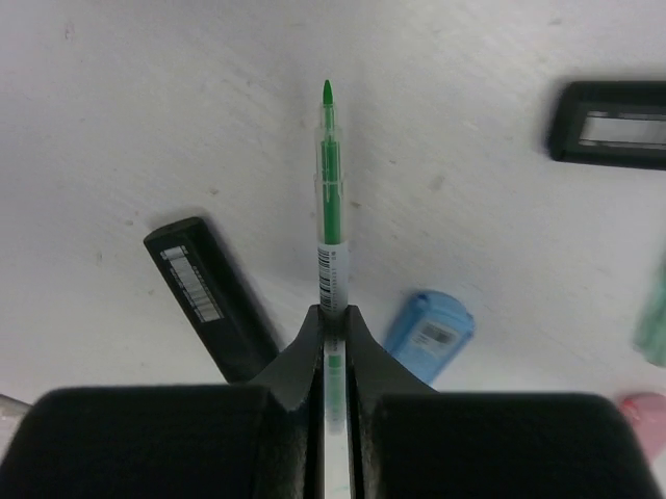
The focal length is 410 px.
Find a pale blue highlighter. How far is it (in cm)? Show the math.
Position in the image: (431, 330)
Edges: (403, 308), (455, 355)
Span in the image = √((455 - 403)² + (355 - 308)²) = 70 px
Physical span ≈ 2.8 cm
Depth = focal length · physical span / span in the image = 410 · 2.8 / 70 = 16.4 cm
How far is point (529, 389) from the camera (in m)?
0.196
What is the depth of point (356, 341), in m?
0.110
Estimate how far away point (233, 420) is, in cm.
3.3
